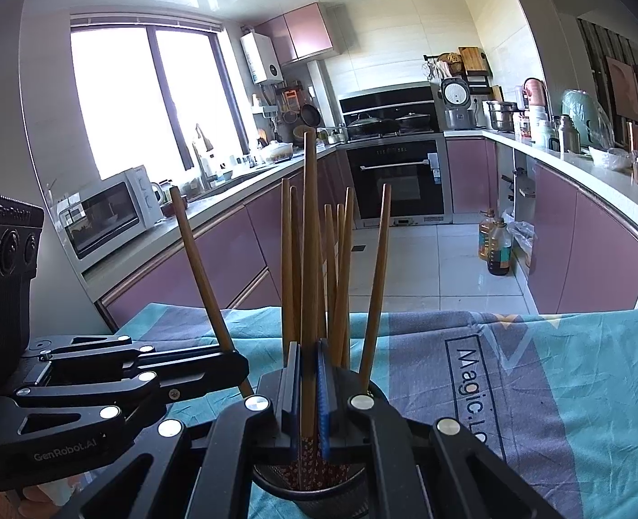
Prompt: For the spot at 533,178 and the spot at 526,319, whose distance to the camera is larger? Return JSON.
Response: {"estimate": "spot at 533,178"}

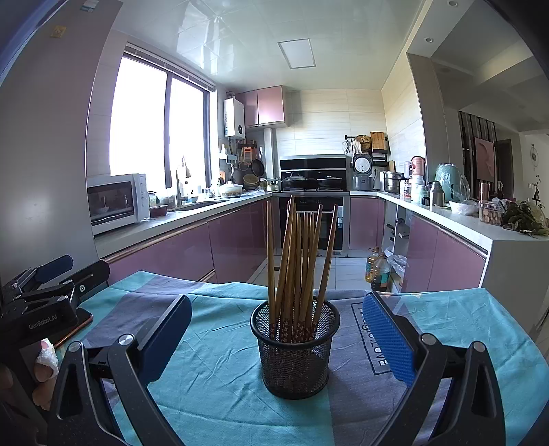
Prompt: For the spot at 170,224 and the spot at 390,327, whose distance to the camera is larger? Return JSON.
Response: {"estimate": "spot at 170,224"}

